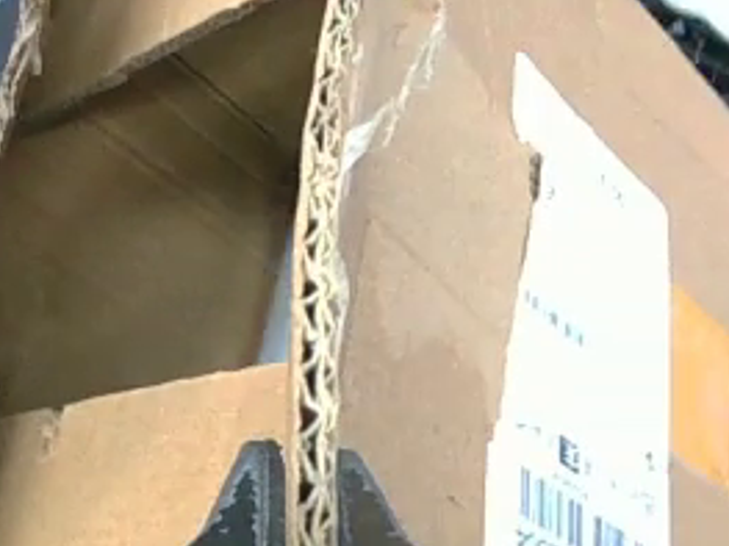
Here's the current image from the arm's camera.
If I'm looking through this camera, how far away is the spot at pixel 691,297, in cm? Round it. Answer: 26 cm
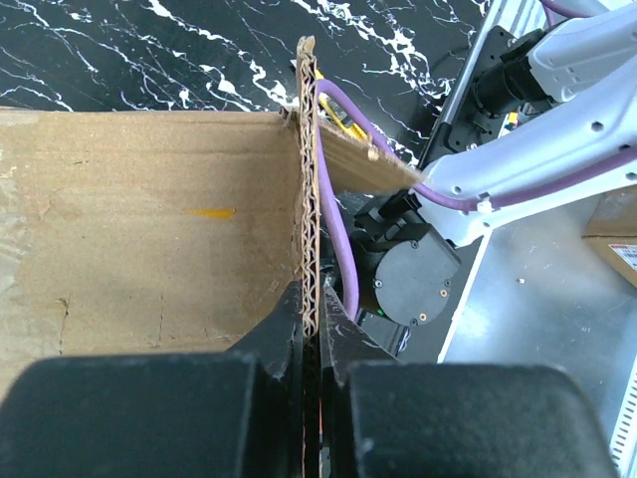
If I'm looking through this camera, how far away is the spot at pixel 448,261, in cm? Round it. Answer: 26 cm
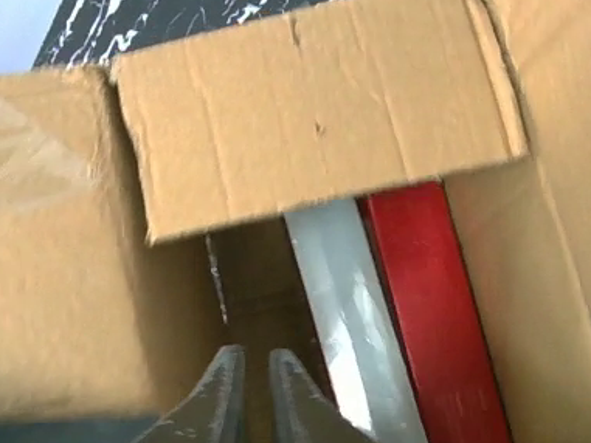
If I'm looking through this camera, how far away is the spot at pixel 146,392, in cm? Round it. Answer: 20 cm
